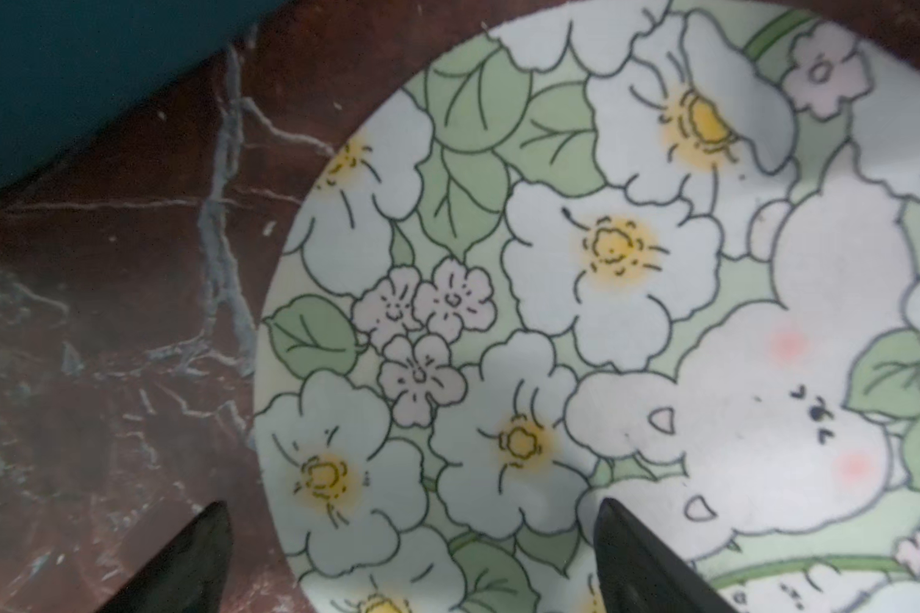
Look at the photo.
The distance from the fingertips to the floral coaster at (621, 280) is 70 millimetres.
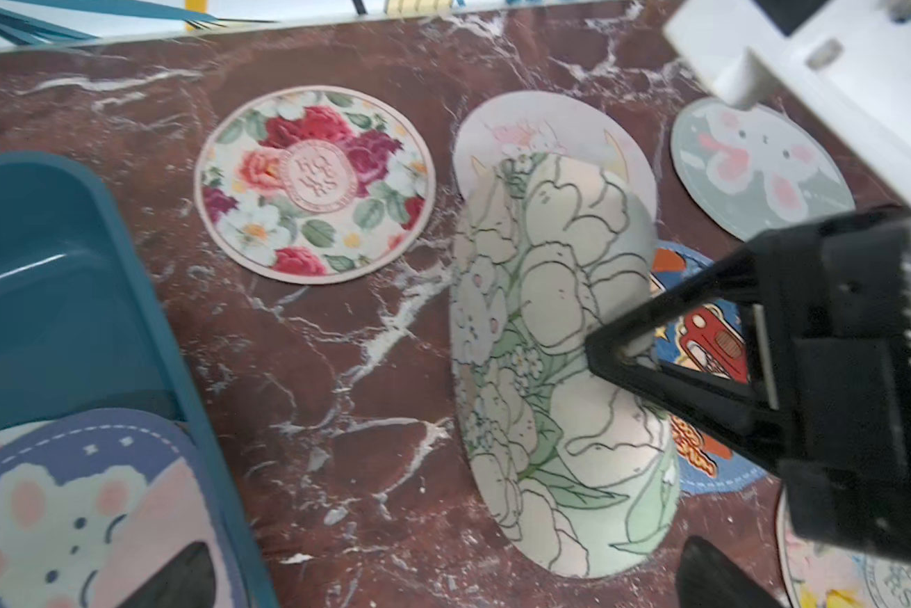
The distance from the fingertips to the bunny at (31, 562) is 248 millimetres.
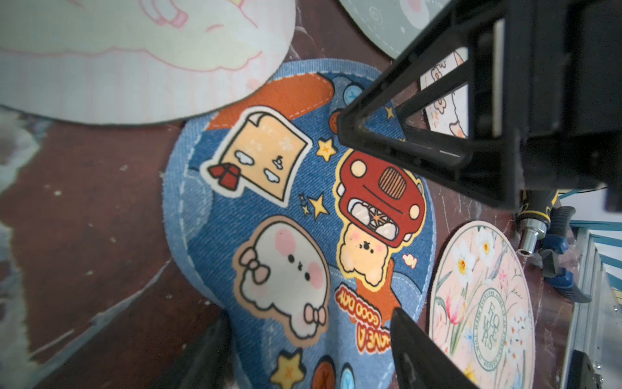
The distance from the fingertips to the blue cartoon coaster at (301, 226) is 40 millimetres.
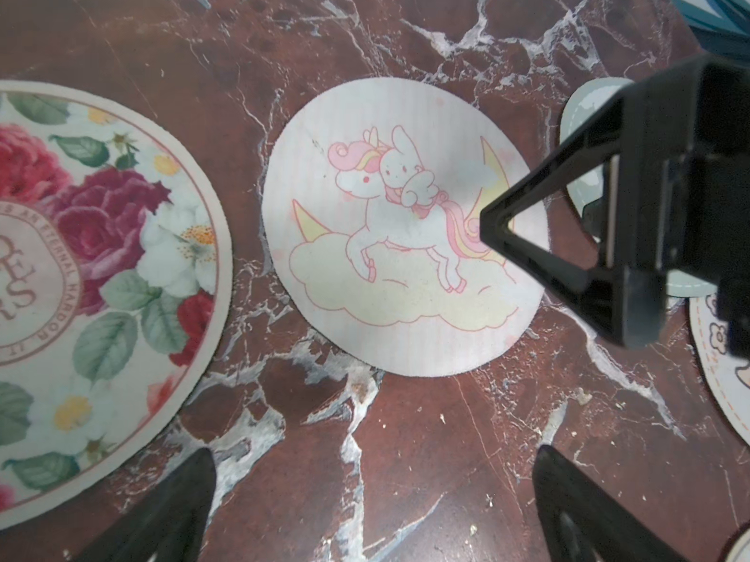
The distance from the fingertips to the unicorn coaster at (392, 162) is 156 millimetres.
